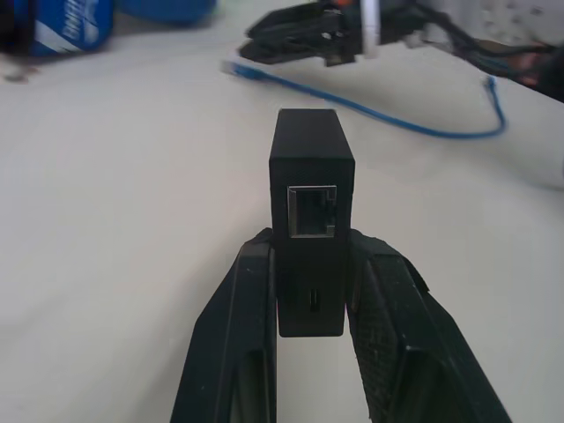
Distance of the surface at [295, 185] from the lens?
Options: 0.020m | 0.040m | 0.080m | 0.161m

0.080m

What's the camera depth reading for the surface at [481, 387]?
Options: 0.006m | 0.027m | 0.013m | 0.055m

0.055m

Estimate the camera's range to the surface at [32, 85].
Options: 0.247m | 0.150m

0.247m

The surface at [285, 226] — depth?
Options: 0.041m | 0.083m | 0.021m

0.083m

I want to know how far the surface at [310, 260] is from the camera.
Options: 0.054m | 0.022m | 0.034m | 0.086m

0.086m

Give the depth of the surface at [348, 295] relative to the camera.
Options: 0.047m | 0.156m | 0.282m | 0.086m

0.086m

